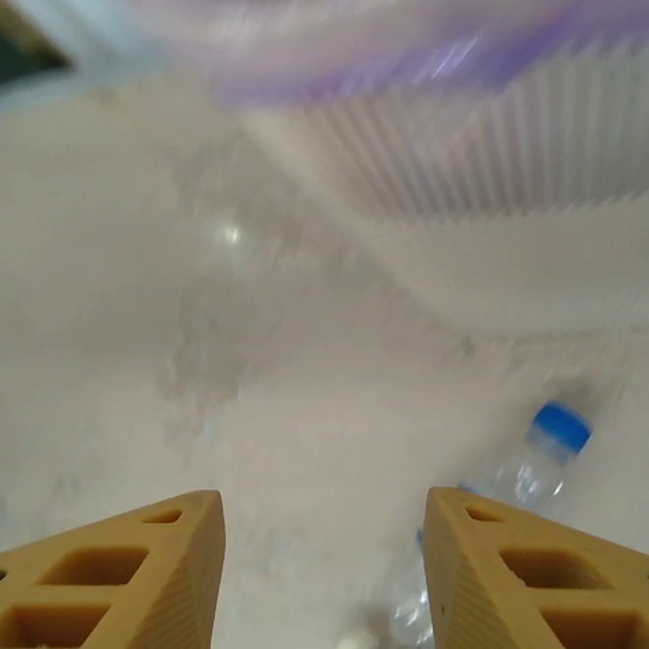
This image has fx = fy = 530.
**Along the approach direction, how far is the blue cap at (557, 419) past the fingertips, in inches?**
The blue cap at (557, 419): 7.1 in.

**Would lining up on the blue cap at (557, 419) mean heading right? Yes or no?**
Yes

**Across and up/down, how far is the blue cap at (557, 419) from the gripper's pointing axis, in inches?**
Move 5.3 in right and 4.6 in down.

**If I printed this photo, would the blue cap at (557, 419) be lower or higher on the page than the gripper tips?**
In the photo, the blue cap at (557, 419) appears higher than the gripper tips.

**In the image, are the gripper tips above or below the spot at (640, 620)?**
In the image, the gripper tips are above the spot at (640, 620).

